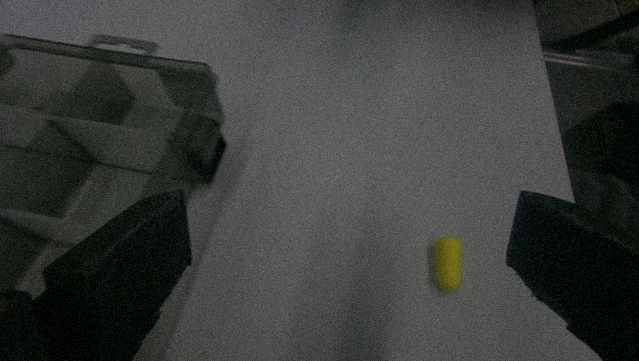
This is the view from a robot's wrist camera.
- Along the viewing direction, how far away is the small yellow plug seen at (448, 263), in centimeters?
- Somewhere near 15.7 centimetres.
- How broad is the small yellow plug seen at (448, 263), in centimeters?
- Best guess: 1.3 centimetres.
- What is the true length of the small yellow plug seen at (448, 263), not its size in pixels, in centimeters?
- That's around 2.6 centimetres.
